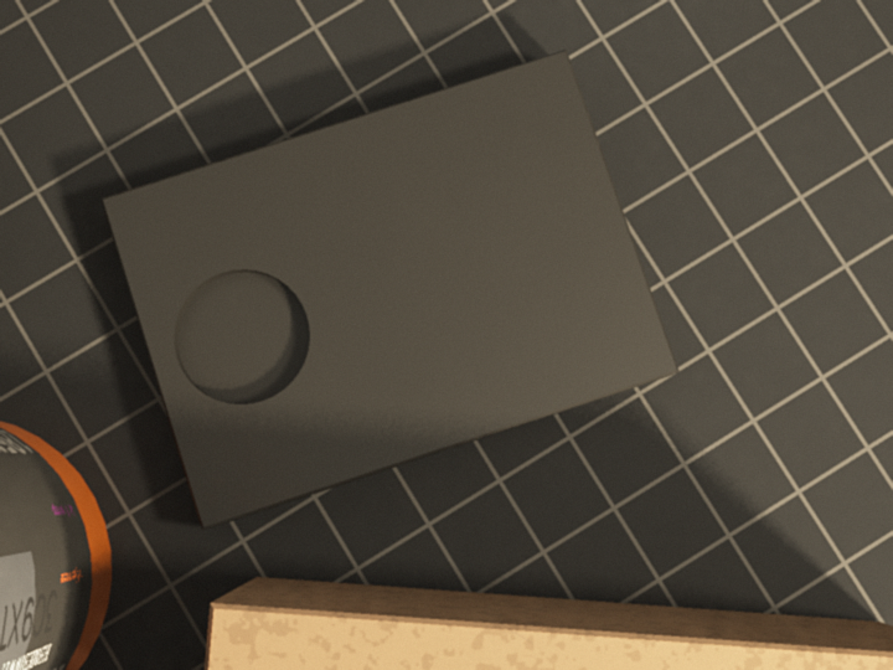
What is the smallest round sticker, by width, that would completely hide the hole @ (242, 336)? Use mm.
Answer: 27 millimeters
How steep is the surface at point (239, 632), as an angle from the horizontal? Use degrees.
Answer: 0 deg
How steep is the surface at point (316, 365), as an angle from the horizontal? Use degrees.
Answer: 0 deg
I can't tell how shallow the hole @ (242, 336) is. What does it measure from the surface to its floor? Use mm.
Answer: 4 millimeters
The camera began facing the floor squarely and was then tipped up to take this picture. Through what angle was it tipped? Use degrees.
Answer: 6 deg
